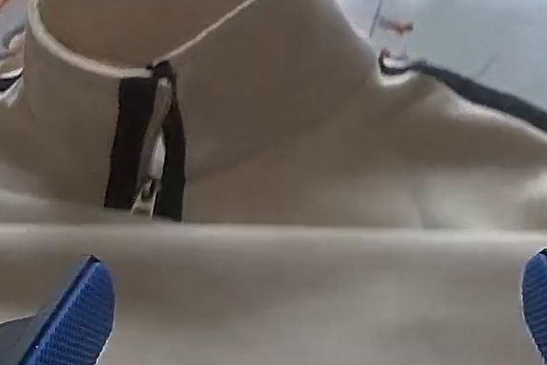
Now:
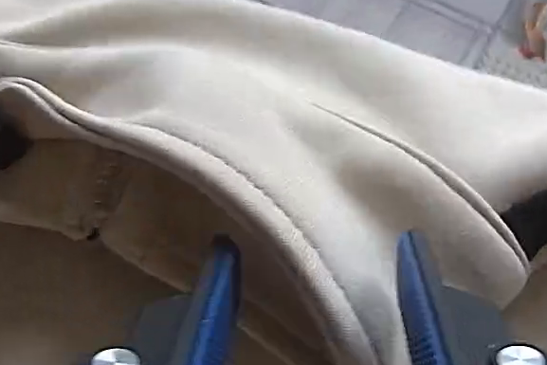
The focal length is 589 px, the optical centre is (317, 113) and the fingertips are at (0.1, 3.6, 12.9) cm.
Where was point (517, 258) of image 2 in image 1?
[378, 278]
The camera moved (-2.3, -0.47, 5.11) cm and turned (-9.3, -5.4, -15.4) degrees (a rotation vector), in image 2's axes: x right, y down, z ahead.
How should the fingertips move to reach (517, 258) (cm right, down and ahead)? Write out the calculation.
In image 1: (378, 278)
Lens distortion: too large to triangulate
Depth by eye ~ 13.5 cm
Right of the camera ~ 4.9 cm
Down from the camera ~ 3.5 cm
Offset = (right, down, depth) - fingertips = (4.9, 3.5, 13.5) - (0.1, 3.6, 12.9) = (4.8, -0.1, 0.6) cm
Between the fingers? maybe
